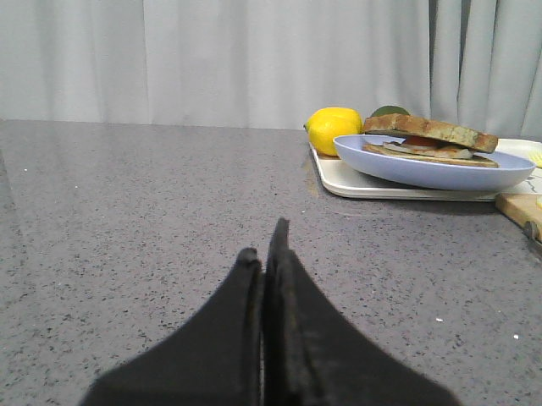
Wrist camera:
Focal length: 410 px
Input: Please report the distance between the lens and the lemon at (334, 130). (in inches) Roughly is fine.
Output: 23 in
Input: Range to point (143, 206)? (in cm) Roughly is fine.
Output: 42 cm
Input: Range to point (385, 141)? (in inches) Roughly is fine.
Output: 22 in
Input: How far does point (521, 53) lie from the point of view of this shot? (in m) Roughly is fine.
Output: 0.74 m
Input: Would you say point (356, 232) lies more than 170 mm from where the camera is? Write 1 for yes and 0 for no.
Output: 1
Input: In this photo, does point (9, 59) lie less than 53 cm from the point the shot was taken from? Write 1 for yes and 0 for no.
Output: 0
